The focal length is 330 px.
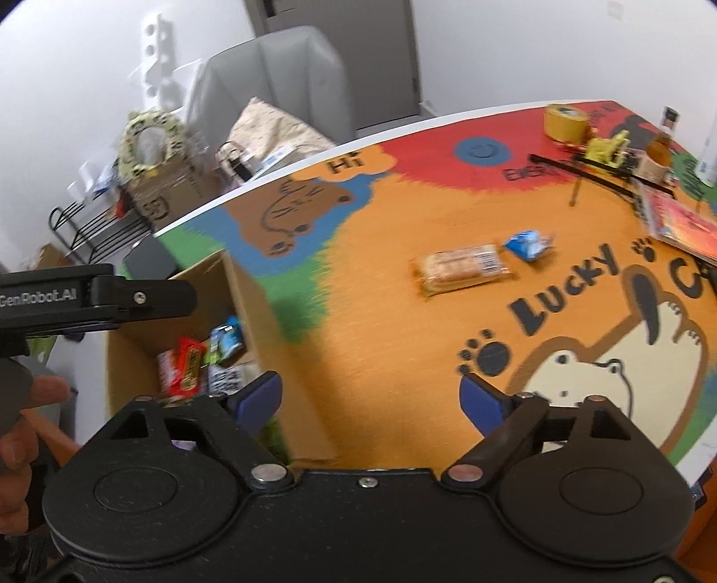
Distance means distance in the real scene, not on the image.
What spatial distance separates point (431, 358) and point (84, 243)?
2521 mm

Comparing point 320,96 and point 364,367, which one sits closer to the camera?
point 364,367

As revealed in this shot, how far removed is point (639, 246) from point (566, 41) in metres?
0.810

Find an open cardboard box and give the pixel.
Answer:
(238, 287)

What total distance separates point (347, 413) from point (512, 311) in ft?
0.623

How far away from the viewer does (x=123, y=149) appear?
1.182 metres

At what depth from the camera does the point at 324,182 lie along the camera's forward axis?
1.594ft

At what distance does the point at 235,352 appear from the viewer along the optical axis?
31.3cm

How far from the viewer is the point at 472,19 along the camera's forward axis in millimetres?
998

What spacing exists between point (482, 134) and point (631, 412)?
0.479 meters

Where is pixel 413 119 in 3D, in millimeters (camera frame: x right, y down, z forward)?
(295, -1156, 1949)

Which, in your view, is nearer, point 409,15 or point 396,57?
point 409,15

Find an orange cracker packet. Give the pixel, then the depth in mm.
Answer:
(462, 267), 327 mm

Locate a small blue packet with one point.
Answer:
(529, 245)

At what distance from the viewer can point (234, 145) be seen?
2.679ft

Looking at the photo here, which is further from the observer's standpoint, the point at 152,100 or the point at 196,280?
the point at 152,100

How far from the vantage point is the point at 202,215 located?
0.500m

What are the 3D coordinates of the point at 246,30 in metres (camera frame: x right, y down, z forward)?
(-0.633, -1.389, 1.243)

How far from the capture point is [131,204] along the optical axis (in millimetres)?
1554

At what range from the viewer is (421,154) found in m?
0.490
